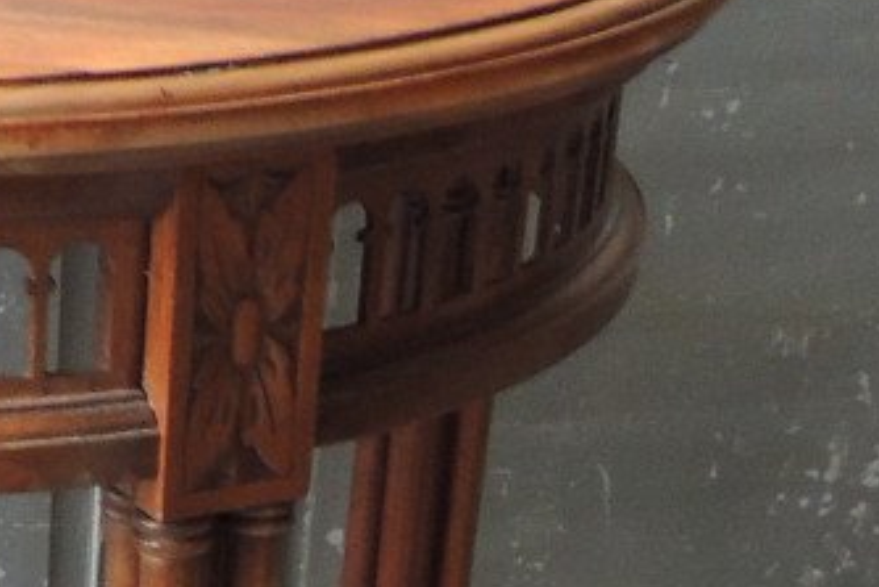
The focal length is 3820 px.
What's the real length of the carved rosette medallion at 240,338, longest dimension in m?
0.10 m
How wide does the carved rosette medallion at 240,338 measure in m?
0.05 m
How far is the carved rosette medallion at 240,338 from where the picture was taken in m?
1.12 m
